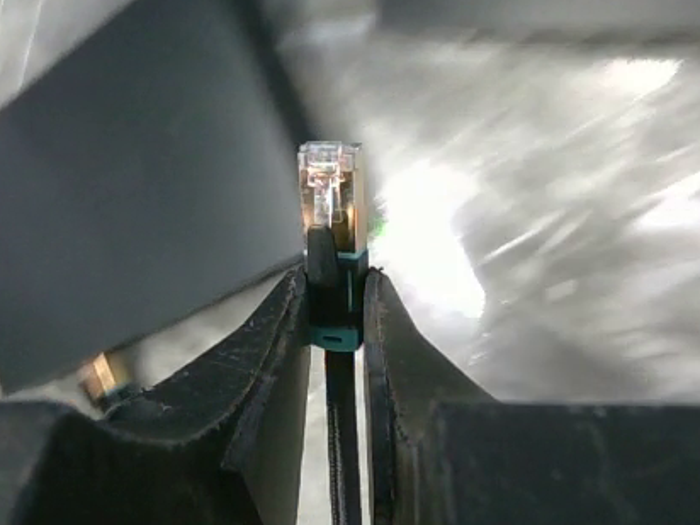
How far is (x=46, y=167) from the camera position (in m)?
0.236

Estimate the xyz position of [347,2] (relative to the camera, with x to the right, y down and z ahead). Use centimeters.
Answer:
(-0.1, -8.1, 20.2)

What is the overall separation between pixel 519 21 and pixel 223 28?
88 mm

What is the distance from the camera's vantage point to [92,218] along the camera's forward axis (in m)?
0.229

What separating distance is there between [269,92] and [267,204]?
33 mm

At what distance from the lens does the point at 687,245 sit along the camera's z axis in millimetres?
168

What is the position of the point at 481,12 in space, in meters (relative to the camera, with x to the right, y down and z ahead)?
(0.032, -0.061, 0.159)

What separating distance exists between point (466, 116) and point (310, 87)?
0.175ft

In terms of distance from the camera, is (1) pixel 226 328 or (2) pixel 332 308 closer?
(2) pixel 332 308

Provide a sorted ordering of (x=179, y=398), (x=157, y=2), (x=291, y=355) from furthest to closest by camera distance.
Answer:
(x=157, y=2)
(x=291, y=355)
(x=179, y=398)

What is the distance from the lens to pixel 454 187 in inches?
7.63

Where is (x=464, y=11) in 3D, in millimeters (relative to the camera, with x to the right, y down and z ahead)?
(29, -63, 161)

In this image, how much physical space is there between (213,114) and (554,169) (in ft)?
0.332

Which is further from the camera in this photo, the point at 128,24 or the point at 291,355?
the point at 128,24

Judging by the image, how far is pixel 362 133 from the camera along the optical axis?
0.674ft

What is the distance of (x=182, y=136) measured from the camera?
8.12 inches

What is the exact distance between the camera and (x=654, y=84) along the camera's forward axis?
0.166 meters

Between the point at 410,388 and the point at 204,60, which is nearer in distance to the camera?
the point at 410,388

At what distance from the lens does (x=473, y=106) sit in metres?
0.188

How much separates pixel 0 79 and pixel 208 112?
0.448ft

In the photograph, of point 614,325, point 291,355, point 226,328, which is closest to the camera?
point 291,355

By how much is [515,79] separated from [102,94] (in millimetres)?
134

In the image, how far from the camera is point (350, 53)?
0.204 meters
